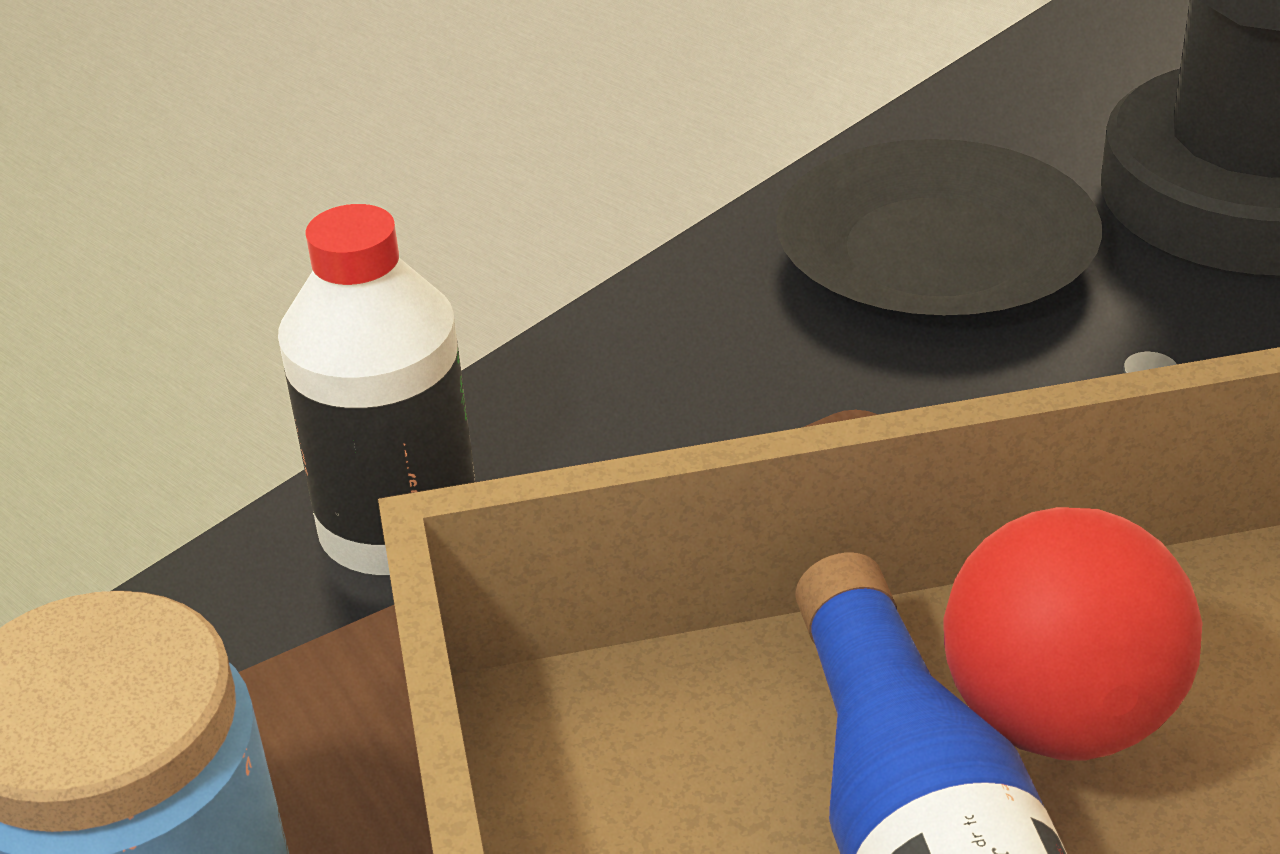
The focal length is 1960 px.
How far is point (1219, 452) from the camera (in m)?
0.682
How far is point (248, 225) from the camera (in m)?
2.432
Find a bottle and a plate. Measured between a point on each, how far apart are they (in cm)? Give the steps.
Bottle: at (371, 382), depth ≈ 66.3 cm
Plate: at (939, 227), depth ≈ 87.3 cm
Difference across the image ≈ 23.6 cm
Depth difference = 87.3 - 66.3 = 21.0 cm
Distance = √(difference across the image² + depth difference²) = √(23.6² + 21.0²) = 31.6 cm
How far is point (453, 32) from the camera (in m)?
2.810
